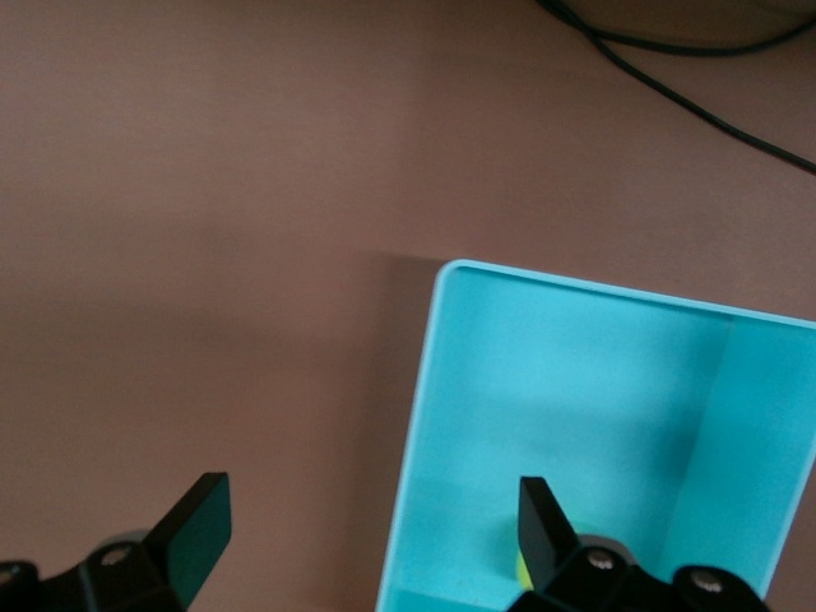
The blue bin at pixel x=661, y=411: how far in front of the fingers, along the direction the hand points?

216 millimeters

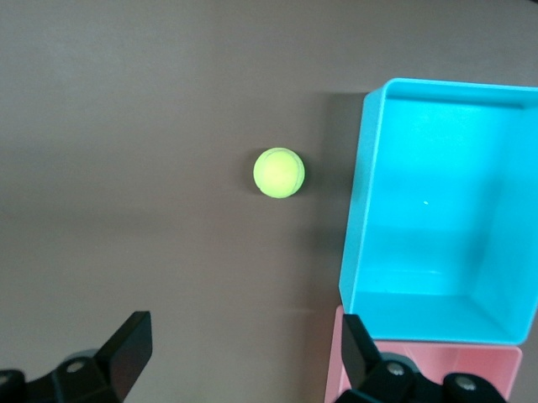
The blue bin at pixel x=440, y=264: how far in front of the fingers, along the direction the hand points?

329 millimeters

